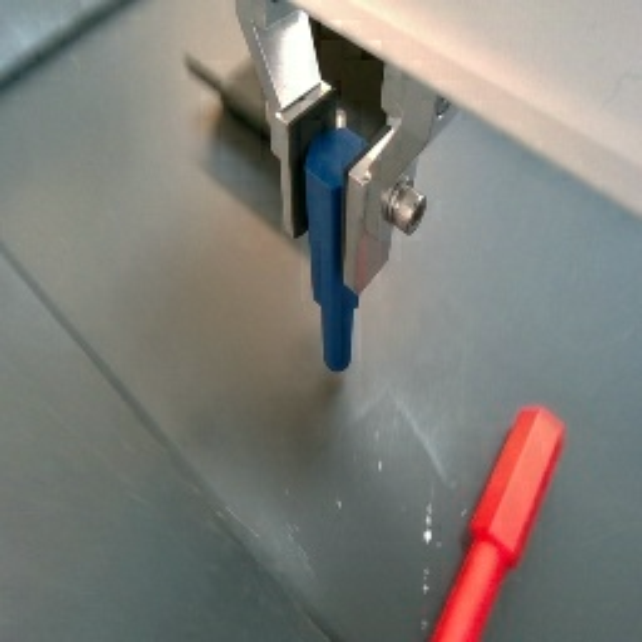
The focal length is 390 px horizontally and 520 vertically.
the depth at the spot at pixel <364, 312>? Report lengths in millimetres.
around 237mm
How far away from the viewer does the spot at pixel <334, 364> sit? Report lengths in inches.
around 7.9in
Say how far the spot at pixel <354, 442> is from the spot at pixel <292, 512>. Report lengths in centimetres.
around 4.2cm
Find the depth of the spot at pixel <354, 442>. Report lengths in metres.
around 0.207m
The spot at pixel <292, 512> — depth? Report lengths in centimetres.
around 19.3cm
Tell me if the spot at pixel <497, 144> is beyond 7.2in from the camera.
yes
